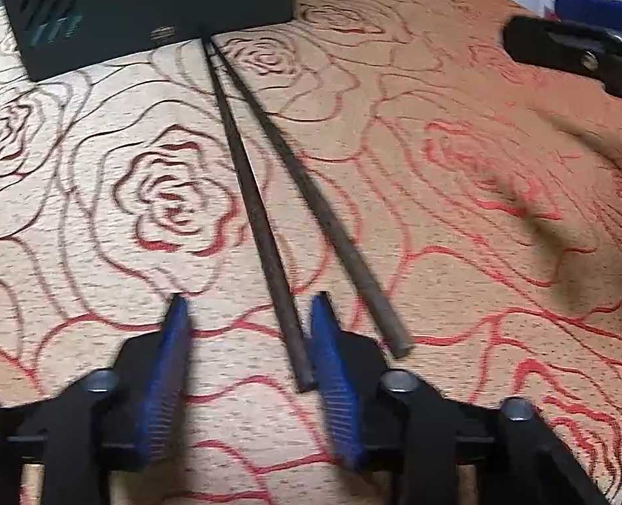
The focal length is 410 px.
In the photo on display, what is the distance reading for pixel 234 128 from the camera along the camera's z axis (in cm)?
18.8

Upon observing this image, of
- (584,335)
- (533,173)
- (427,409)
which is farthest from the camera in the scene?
(533,173)

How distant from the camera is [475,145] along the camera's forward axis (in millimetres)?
198

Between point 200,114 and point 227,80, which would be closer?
point 200,114

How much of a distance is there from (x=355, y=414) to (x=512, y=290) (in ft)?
0.324

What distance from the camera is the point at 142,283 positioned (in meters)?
0.135

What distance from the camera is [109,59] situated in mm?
234

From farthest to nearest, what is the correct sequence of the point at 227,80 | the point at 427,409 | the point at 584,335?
the point at 227,80 → the point at 584,335 → the point at 427,409

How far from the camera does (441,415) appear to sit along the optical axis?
0.076 m

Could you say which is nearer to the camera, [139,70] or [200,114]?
[200,114]

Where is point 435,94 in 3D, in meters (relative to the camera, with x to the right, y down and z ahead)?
(0.078, -0.092, 0.225)

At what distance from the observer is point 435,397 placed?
0.081 metres

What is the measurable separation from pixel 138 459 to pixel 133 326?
0.068 meters

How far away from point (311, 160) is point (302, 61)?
96mm

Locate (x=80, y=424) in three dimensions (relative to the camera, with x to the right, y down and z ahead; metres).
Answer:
(-0.042, 0.035, 0.064)

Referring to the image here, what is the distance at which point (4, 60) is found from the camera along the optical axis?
0.237 meters

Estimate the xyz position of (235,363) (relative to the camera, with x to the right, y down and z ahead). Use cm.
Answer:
(-2.3, 3.5, 12.3)

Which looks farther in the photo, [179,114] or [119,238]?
[179,114]

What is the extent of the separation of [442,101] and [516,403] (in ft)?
0.625

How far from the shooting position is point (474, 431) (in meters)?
0.075

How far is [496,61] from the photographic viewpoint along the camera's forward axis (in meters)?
0.268

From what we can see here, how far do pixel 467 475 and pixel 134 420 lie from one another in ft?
0.318

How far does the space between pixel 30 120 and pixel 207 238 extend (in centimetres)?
14.8
